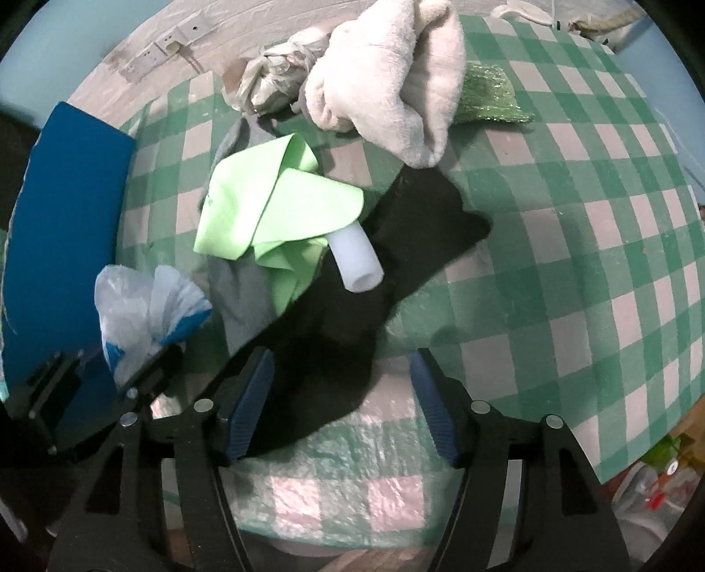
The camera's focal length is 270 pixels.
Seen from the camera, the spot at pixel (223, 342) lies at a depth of 6 inches.
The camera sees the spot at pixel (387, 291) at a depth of 6 inches.
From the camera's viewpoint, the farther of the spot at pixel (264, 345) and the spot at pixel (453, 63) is the spot at pixel (264, 345).
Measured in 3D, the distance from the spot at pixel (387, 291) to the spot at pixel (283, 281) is 2 inches.
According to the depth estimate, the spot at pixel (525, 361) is 5 inches from the camera.
